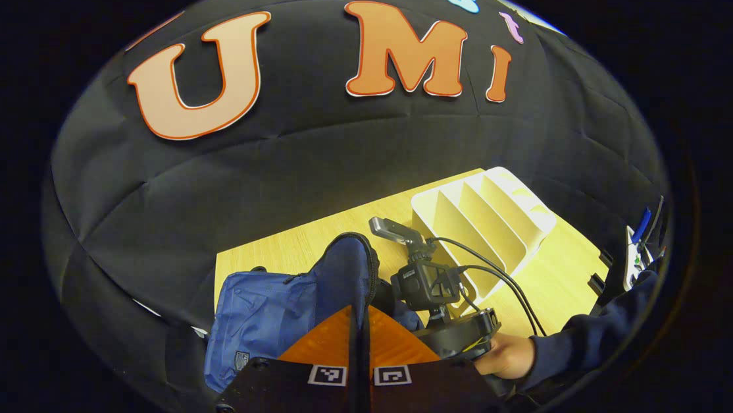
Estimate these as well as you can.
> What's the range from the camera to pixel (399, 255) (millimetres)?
529 mm
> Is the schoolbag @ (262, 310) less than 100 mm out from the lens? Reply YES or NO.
NO
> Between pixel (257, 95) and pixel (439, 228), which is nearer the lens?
pixel (257, 95)
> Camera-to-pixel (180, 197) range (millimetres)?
380 mm
